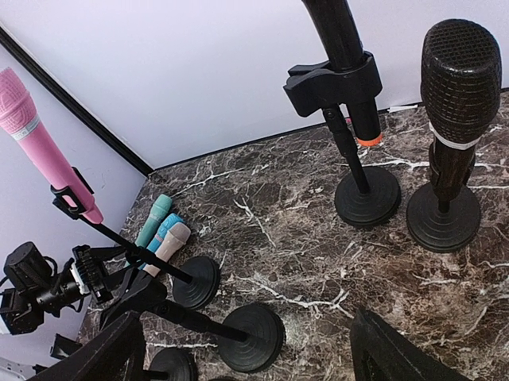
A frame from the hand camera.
Q1. Turning the camera which way, right or left, would fail to move the pink microphone at (x=20, y=121) toward the centre of the frame? Return JSON.
A1. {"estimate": "right"}

Q2. If a background remover erased everything farther away than the nearer of the black microphone at (x=462, y=61) and the pink microphone at (x=20, y=121), would the black microphone at (x=462, y=61) survive? Return JSON.
A2. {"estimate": "yes"}

Q3. Looking at a transparency of this image from its reverse side, is the pink microphone at (x=20, y=121) to the right or left? Return JSON.
A3. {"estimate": "right"}

Q4. Moving the black microphone at (x=462, y=61) and the pink microphone at (x=20, y=121) only sideways so that one eclipses the other as seen from the camera, which does the eclipsing, the pink microphone at (x=20, y=121) or the black microphone at (x=462, y=61)? Return JSON.
A4. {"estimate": "the black microphone"}

Q5. Would the black microphone at (x=462, y=61) be in the half of this photo touching the neighbouring image if the neighbour went on the left? Return JSON.
A5. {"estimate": "no"}

Q6. To slide the black microphone at (x=462, y=61) to the nearest side edge of the photo, which way should it move, left or right? Return JSON.
A6. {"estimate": "right"}

